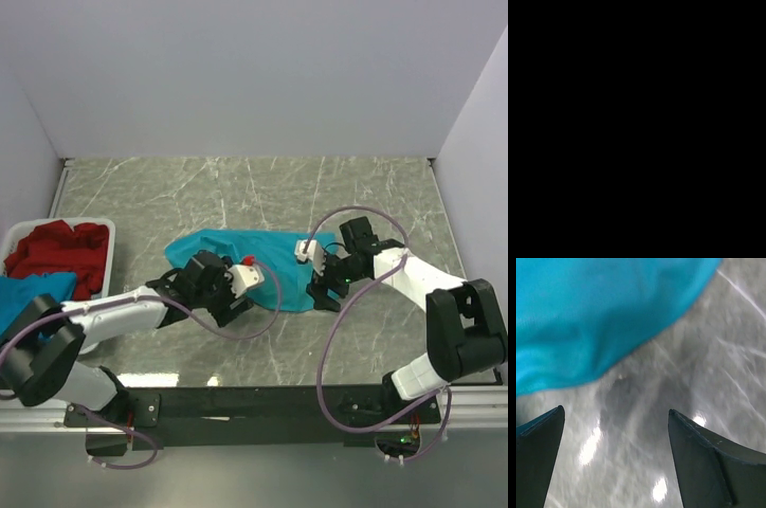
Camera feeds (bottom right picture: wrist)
For the fingertips to be even with the shirt seen at 560,317, the arm must advance four centimetres.
Laterally, the shirt seen at 560,317 lies away from the gripper tips by three centimetres left.
